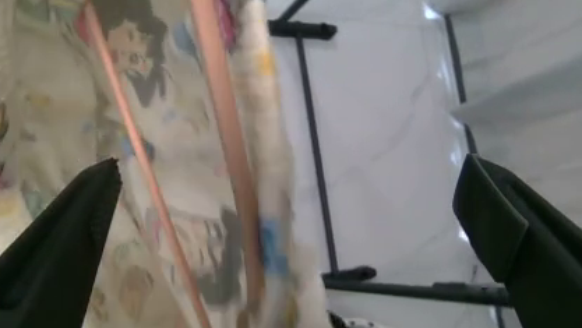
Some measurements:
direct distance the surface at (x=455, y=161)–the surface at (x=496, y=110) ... 0.6 ft
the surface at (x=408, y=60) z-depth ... 5.0 ft
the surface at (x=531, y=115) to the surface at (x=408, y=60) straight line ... 1.3 ft
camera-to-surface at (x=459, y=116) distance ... 5.1 ft
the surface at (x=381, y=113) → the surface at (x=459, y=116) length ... 1.0 ft
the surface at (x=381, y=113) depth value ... 4.7 ft
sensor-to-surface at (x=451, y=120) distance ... 5.2 ft
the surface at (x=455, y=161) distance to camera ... 5.1 ft
